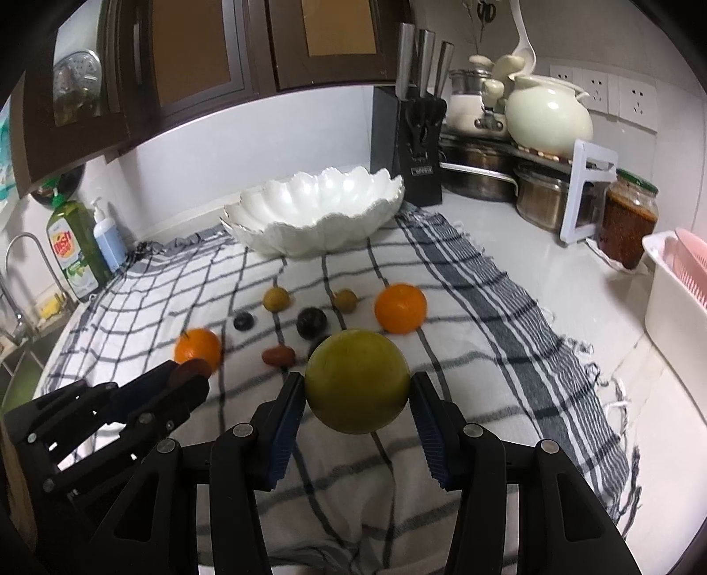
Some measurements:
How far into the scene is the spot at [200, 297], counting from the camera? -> roughly 0.312 metres
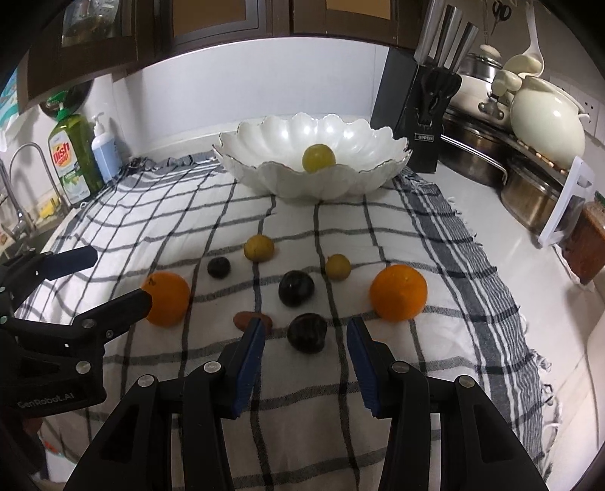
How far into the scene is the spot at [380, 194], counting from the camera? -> roughly 0.299 metres
